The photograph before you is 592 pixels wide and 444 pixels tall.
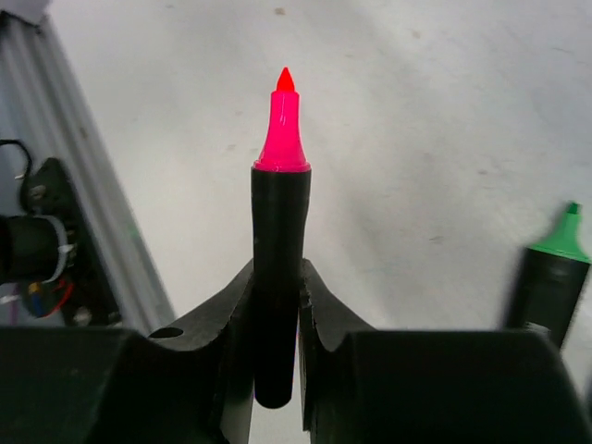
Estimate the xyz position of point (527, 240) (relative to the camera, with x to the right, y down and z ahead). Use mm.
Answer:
(122, 7, 189)

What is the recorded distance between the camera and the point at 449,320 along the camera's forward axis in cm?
20.4

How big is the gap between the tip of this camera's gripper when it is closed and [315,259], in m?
0.096

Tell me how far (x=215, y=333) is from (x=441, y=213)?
17.1 centimetres

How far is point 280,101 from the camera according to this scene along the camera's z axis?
3.64 inches

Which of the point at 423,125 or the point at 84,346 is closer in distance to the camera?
the point at 84,346

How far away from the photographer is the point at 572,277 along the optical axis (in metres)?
0.167

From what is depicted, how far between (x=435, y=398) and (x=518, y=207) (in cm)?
19.5

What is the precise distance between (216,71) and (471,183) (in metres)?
0.212

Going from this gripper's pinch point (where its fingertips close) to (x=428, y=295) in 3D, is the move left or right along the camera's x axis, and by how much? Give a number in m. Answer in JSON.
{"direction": "right", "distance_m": 0.083}

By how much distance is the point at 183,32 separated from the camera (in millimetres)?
313

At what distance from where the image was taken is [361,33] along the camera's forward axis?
0.780ft

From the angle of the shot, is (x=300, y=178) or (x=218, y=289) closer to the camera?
(x=300, y=178)

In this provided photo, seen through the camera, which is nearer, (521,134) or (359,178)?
(521,134)

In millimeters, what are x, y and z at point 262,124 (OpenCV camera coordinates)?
(-25, -77, 269)

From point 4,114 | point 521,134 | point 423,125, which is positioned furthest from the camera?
point 4,114

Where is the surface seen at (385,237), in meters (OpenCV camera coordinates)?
(0.055, 0.006, 0.223)

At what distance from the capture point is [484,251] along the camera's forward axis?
198mm

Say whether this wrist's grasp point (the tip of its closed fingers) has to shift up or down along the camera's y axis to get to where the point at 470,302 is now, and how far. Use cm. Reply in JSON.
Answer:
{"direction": "down", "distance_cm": 2.5}

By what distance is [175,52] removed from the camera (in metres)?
0.316

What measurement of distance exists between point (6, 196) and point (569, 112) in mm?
554

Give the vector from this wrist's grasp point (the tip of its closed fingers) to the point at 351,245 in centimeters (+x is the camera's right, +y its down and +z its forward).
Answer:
(4.2, -0.5, 8.3)

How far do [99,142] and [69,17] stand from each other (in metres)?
0.156

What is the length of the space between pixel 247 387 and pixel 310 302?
0.091 feet

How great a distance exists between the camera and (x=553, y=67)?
18.8cm

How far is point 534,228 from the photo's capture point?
0.188 meters

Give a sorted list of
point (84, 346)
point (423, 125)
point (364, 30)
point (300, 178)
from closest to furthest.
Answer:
point (84, 346)
point (300, 178)
point (423, 125)
point (364, 30)
